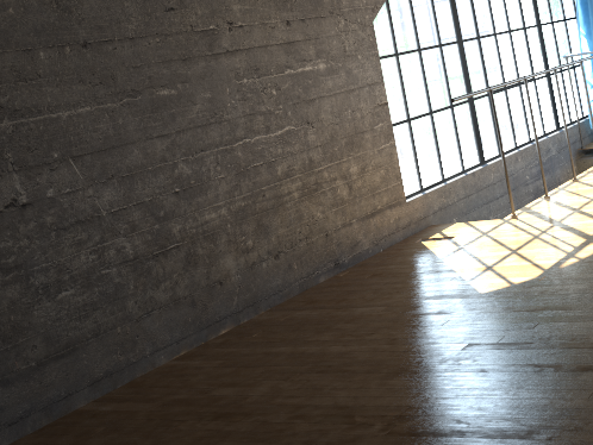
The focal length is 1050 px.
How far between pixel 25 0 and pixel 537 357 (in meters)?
2.51

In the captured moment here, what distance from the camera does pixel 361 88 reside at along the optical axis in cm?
640

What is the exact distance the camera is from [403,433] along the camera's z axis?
3.48 meters

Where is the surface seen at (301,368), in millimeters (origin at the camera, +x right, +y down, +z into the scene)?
(29, 575, 4436)

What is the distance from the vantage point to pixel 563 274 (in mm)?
4978

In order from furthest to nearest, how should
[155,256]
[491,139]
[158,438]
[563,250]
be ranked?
[491,139]
[563,250]
[155,256]
[158,438]

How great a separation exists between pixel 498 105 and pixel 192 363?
92.7 ft

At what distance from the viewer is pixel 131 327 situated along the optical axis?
4839 mm

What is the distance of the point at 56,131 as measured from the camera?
4.54 metres

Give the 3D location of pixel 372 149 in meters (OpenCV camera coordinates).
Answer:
(0.46, -0.44, 6.46)

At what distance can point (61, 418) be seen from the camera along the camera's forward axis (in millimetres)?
4507

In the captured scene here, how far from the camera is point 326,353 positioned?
14.9 ft

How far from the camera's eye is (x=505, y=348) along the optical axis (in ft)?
13.4

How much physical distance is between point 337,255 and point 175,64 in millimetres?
1583

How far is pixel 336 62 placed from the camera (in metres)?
6.21

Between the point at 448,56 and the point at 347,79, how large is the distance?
27967 mm

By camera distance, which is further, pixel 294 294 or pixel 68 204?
pixel 294 294

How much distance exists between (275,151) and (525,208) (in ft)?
6.50

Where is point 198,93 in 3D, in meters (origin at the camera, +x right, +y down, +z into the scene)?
(-0.49, -0.63, 5.24)

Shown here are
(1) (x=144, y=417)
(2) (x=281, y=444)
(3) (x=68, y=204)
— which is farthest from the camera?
(3) (x=68, y=204)

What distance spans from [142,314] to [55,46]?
124 cm

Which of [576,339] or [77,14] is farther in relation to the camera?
[77,14]

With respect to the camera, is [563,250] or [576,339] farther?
[563,250]
